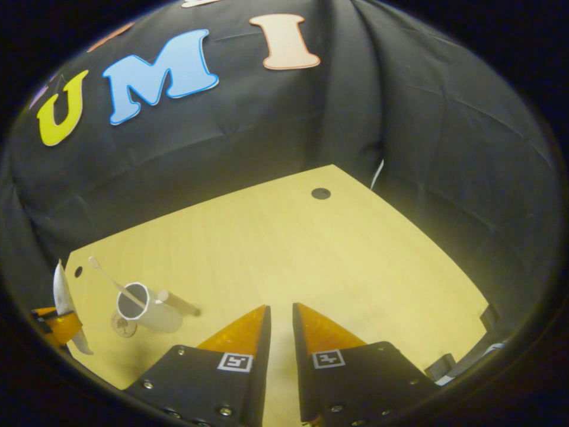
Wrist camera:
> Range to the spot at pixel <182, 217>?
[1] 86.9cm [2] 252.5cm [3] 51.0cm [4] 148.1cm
3
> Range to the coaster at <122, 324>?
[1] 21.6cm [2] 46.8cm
1
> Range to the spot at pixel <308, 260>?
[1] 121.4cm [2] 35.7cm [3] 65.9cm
2
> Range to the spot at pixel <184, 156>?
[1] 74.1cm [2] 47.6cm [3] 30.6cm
2
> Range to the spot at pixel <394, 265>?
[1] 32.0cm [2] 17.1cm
1
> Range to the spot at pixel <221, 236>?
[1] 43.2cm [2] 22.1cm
1
